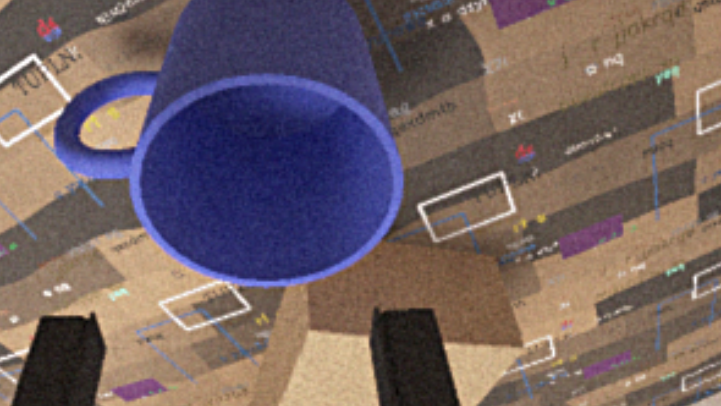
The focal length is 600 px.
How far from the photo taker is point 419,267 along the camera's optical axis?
32.1 cm

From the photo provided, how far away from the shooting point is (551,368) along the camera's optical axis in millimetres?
445

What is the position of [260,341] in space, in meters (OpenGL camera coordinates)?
(-0.064, -0.091, -0.380)

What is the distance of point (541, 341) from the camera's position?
417 mm

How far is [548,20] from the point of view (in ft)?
0.828

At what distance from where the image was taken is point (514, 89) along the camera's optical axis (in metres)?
0.274

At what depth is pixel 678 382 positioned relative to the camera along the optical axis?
0.503 meters

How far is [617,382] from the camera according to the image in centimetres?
48.0

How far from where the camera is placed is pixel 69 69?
23.8cm

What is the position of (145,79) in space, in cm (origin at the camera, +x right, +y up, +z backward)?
(-8.4, 4.9, -22.1)
